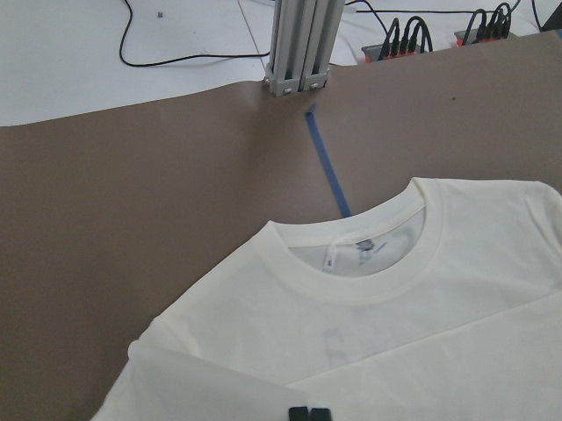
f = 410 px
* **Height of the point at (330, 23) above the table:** 9.7 centimetres.
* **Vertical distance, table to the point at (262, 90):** 0.0 centimetres.
